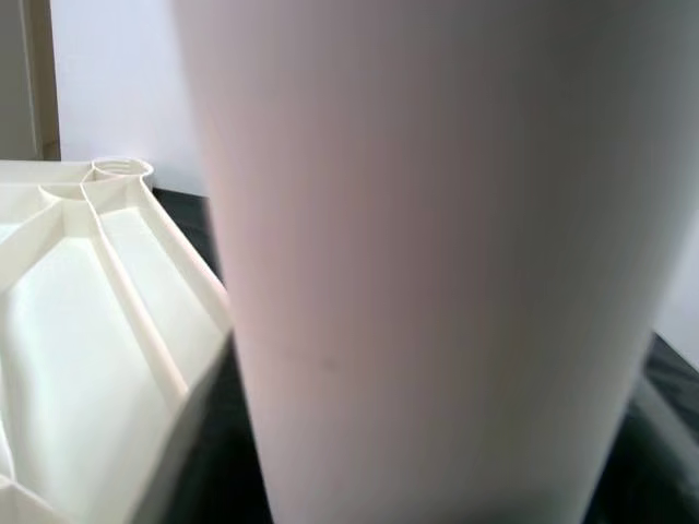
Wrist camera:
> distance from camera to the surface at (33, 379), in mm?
220 mm from the camera.
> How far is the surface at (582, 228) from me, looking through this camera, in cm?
Close to 4.9 cm.
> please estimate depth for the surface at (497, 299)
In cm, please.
I'd estimate 5.0 cm.
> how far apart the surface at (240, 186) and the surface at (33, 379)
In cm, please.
Roughly 23.2 cm in a straight line.
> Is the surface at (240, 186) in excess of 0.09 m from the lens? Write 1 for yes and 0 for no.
0
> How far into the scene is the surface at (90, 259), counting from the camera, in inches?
It's roughly 12.9 in from the lens.
